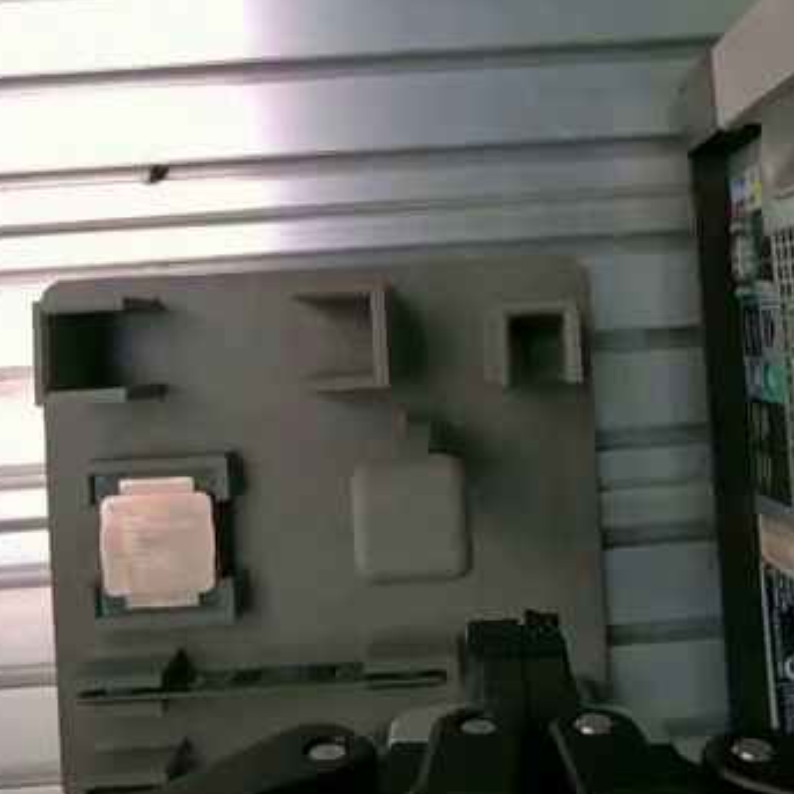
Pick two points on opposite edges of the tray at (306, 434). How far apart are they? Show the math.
Real size: about 21.8 cm
Opposite edges: (52, 548), (599, 515)
Apparent size = sqrt((599 - 52)^2 + (548 - 515)^2) = 548 px
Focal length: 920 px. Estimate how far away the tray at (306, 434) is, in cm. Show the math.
Distance = focal length * real size / apparent size = 920 * 21.8 / 548 = 36.6 cm
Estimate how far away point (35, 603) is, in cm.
36.8
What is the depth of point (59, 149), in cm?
37.4
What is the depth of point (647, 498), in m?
0.374
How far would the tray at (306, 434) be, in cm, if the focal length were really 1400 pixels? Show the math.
Distance = focal length * real size / apparent size = 1400 * 21.8 / 548 = 55.7 cm
